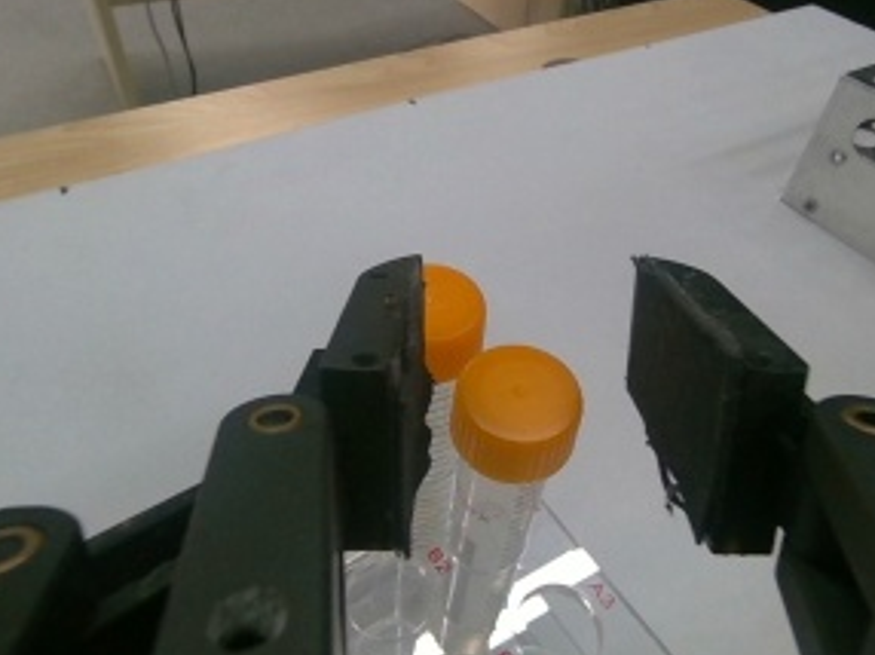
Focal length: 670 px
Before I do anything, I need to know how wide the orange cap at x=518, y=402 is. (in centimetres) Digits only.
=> 2.0
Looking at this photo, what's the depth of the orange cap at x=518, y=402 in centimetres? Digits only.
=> 10.5
